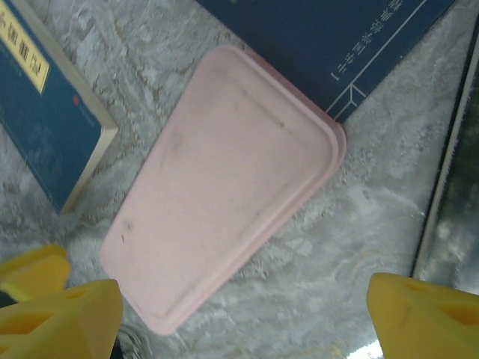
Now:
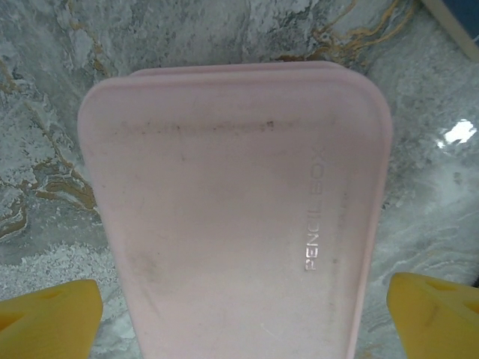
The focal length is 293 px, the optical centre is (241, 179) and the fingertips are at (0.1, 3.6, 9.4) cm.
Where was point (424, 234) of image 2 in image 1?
[355, 238]
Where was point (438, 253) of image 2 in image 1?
[369, 255]
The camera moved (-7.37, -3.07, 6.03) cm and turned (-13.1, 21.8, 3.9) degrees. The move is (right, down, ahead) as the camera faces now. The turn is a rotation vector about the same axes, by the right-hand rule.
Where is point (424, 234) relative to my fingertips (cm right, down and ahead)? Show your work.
In image 1: (355, 238)
Lens distortion: small
Corrected for the turn = (355, 238) rotated by (13.1, -21.8, -3.9) degrees = (238, 164)
Parallax in x = 238 - 424 = -186 px
Pixels from centre = 238 - 241 = -3 px
Depth = (focal length * move right - pixels from centre * move ahead) / parallax = (293 * (-7.37) - (-3) * 6.03) / (-186) = (-2159.41 - (-18.09)) / (-186) = -2141.32 / (-186) = 11.5 cm
Right of the camera = (x - centre x) * depth / focal length = (424 - 241) * 11.5 / 293 = 7.2 cm
Down from the camera = (y - centre y) * depth / focal length = (234 - 179) * 11.5 / 293 = 2.2 cm
From the fingertips = (right, down, depth) - fingertips = (7.2, 2.2, 11.5) - (0.1, 3.6, 9.4) = (7.1, -1.4, 2.1) cm
Between the fingers? no
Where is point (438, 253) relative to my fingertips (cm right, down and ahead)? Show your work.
In image 1: (369, 255)
Lens distortion: small
Corrected for the turn = (369, 255) rotated by (13.1, -21.8, -3.9) degrees = (250, 178)
Parallax in x = 250 - 438 = -188 px
Pixels from centre = 250 - 241 = 9 px
Depth = (focal length * move right - pixels from centre * move ahead) / parallax = (293 * (-7.37) - 9 * 6.03) / (-188) = (-2159.41 - 54.27) / (-188) = -2213.68 / (-188) = 11.8 cm
Right of the camera = (x - centre x) * depth / focal length = (438 - 241) * 11.8 / 293 = 7.9 cm
Down from the camera = (y - centre y) * depth / focal length = (253 - 179) * 11.8 / 293 = 3.0 cm
From the fingertips = (right, down, depth) - fingertips = (7.9, 3.0, 11.8) - (0.1, 3.6, 9.4) = (7.8, -0.6, 2.4) cm
Between the fingers? no
